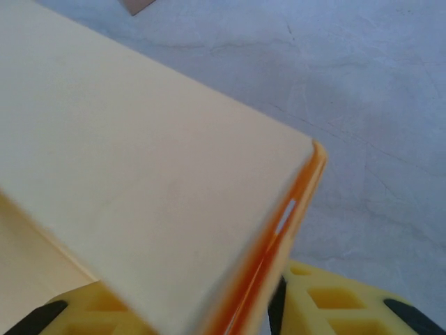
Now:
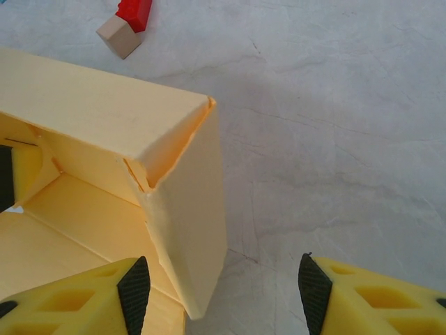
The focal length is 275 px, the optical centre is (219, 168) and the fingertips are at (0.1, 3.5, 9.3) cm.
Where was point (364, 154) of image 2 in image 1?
[395, 183]
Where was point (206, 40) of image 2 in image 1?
[233, 12]
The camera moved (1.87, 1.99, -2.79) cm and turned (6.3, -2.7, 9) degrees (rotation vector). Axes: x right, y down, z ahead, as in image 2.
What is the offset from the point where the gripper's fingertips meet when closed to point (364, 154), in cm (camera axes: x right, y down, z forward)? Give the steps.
Same point in image 1: (395, 183)
Lens distortion: small
Corrected for the turn = (395, 183) rotated by (-6.3, 2.7, -9) degrees = (418, 184)
Disparity in x = 418 - 364 = 54 px
Pixels from centre = 418 - 219 = 199 px
Depth = (focal length * move right - pixels from centre * move ahead) / disparity = (275 * 1.87 - 199 * (-2.79)) / 54 = (514.25 - (-555.21)) / 54 = 1069.46 / 54 = 19.8 cm
Right of the camera = (x - centre x) * depth / focal length = (364 - 219) * 19.8 / 275 = 10.4 cm
Down from the camera = (y - centre y) * depth / focal length = (154 - 168) * 19.8 / 275 = -1.0 cm
From the fingertips = (right, down, depth) - fingertips = (10.4, -1.0, 19.8) - (0.1, 3.5, 9.3) = (10.3, -4.5, 10.5) cm
Between the fingers? no
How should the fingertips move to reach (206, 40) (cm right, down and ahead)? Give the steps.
Same point in image 1: (233, 12)
Lens distortion: small
Corrected for the turn = (233, 12) rotated by (-6.3, 2.7, -9) degrees = (224, 48)
Disparity in x = 224 - 206 = 18 px
Pixels from centre = 224 - 219 = 5 px
Depth = (focal length * move right - pixels from centre * move ahead) / disparity = (275 * 1.87 - 5 * (-2.79)) / 18 = (514.25 - (-13.95)) / 18 = 528.2 / 18 = 29.3 cm
Right of the camera = (x - centre x) * depth / focal length = (206 - 219) * 29.3 / 275 = -1.4 cm
Down from the camera = (y - centre y) * depth / focal length = (40 - 168) * 29.3 / 275 = -13.6 cm
From the fingertips = (right, down, depth) - fingertips = (-1.4, -13.6, 29.3) - (0.1, 3.5, 9.3) = (-1.5, -17.1, 20.0) cm
Between the fingers? no
